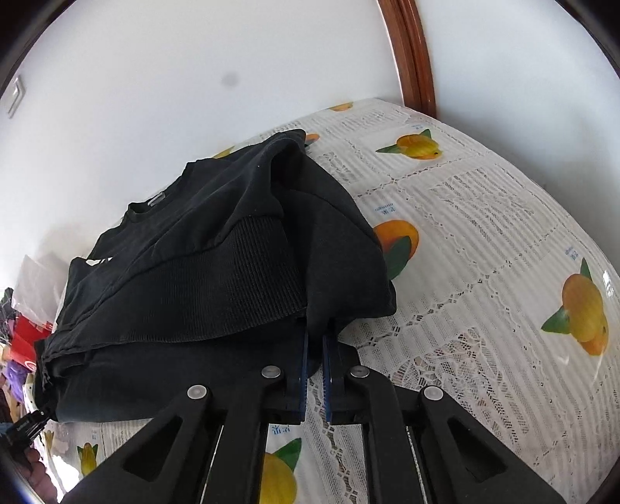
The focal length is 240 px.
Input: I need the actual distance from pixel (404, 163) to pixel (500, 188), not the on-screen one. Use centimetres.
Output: Roughly 10.8 cm.
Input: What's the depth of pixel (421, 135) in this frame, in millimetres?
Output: Estimated at 259 mm.
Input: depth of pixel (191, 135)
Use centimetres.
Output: Looks like 37.0 cm.
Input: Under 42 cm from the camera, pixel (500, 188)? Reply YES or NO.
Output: YES
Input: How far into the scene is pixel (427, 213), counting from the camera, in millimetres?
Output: Approximately 180 mm.
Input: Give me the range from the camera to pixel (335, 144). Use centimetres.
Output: Around 29.2 cm.
